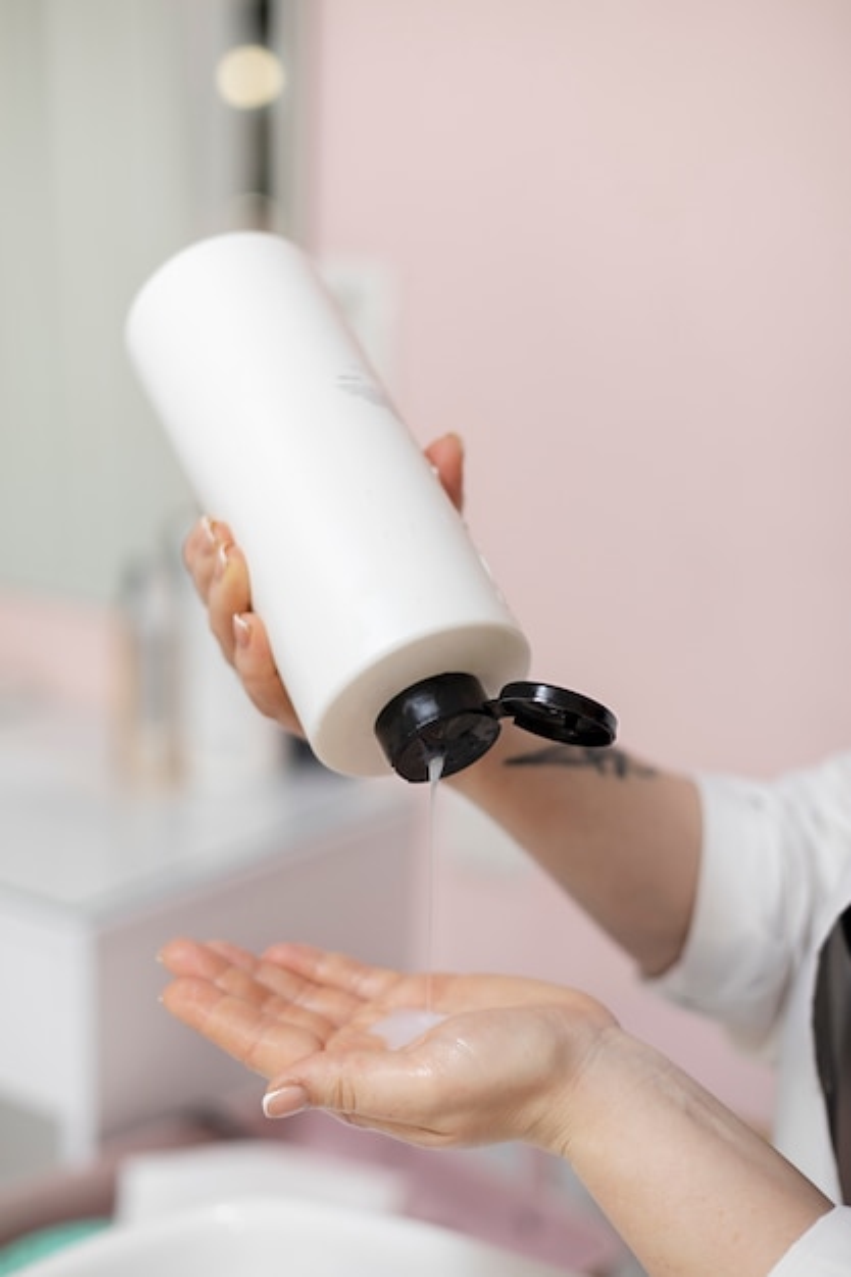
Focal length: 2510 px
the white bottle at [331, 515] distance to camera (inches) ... 38
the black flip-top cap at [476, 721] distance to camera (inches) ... 38
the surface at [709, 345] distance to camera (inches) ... 53
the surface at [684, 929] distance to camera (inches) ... 48
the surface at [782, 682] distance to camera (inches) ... 57
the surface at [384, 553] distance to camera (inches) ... 38
